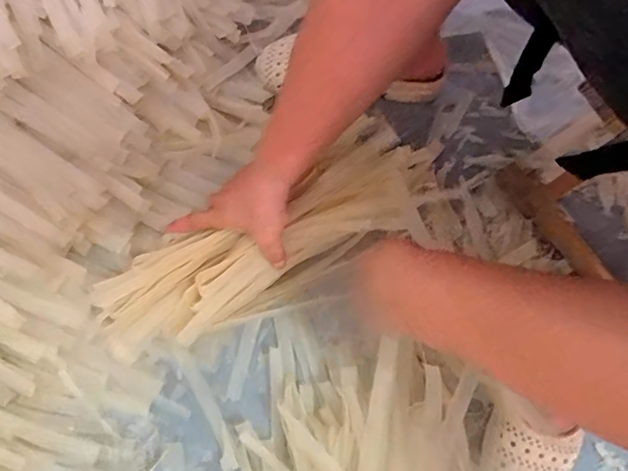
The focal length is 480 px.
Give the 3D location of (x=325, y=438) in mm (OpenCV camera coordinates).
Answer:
(12, 212, 501)

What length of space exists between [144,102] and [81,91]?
0.071 m

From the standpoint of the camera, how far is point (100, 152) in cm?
55.4

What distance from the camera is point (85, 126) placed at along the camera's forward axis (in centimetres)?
55.3

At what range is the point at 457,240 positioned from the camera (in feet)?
1.980

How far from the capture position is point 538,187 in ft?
2.011

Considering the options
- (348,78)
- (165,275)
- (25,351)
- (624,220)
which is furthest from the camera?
(624,220)

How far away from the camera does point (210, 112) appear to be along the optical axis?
58.5 cm

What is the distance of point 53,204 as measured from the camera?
527 millimetres

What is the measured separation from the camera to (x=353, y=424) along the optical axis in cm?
48.6

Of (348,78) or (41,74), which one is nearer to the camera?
(348,78)

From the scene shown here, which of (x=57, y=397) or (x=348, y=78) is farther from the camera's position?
(x=57, y=397)

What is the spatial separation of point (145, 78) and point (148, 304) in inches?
11.20

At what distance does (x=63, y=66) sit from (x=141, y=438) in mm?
435

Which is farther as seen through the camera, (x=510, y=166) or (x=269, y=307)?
(x=510, y=166)

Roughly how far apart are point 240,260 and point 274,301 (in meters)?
0.072

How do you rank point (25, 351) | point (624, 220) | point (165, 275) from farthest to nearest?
point (624, 220)
point (25, 351)
point (165, 275)

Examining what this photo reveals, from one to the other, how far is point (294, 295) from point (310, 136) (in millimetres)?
216

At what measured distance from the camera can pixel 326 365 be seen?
0.560 meters

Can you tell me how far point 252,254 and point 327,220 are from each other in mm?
89

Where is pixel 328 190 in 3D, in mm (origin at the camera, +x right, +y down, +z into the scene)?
(15, -49, 518)

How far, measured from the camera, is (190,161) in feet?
1.960

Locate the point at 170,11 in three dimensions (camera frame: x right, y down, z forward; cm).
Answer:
(-17.7, -27.7, 58.5)
